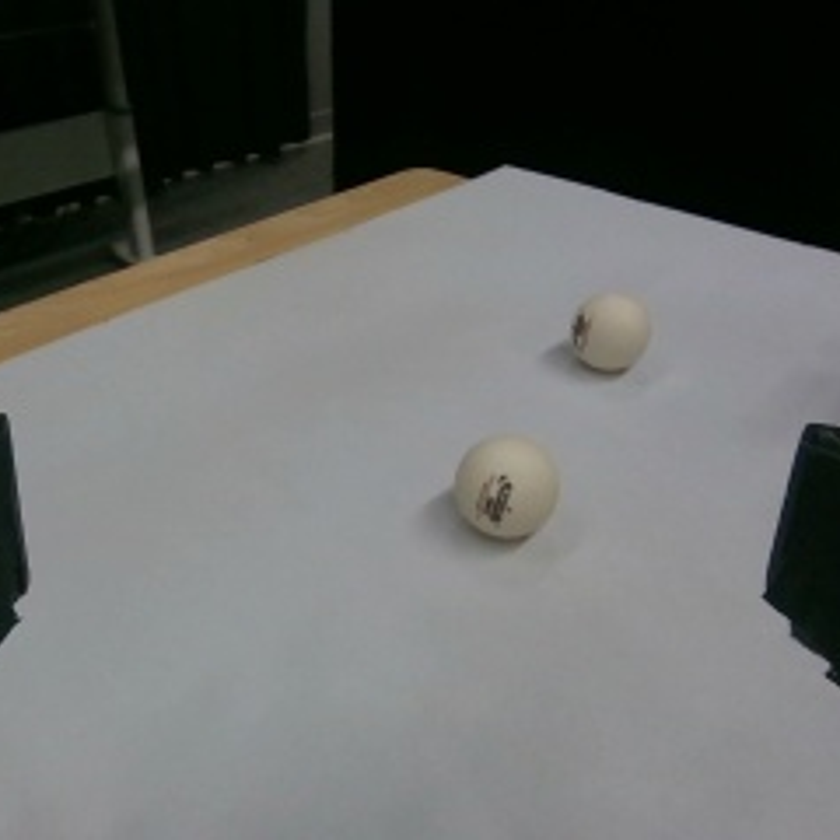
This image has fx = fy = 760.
camera to the white ball seen at (610, 323) distance pls
37.8cm.
camera to the ping-pong ball seen at (509, 470) distance pls
28.1cm.
Ignore everything else; how wide is the white ball seen at (610, 323)?
3.7cm.
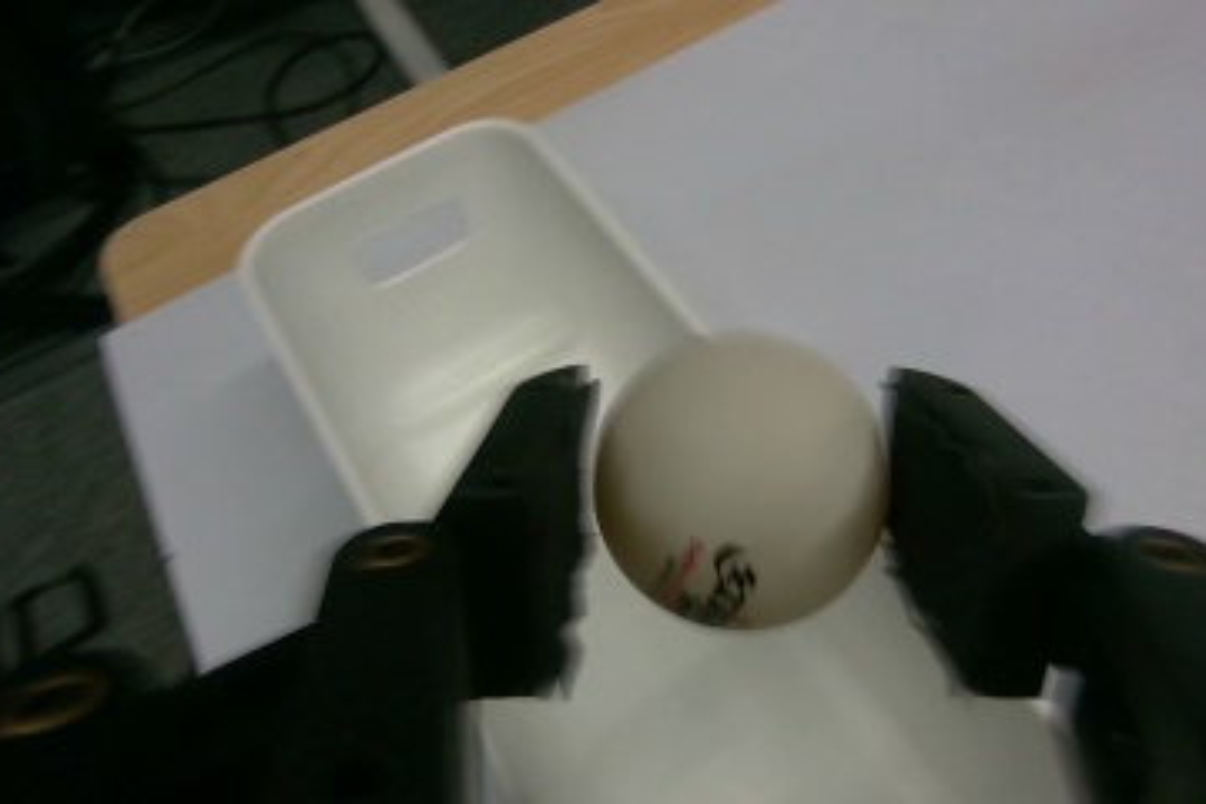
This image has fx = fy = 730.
camera to the cream ping-pong ball distance pls
9.0cm.
Ignore everything else; how wide is the cream ping-pong ball?
3.7cm.
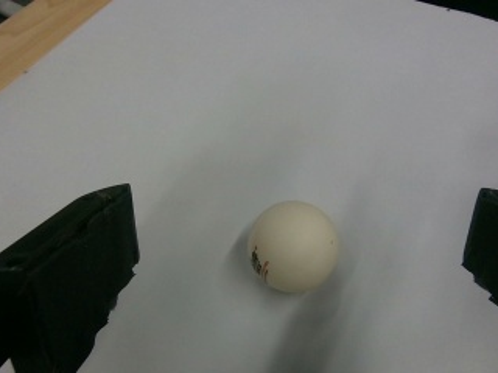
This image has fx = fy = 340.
camera to the ping-pong ball distance pls
13.4cm.
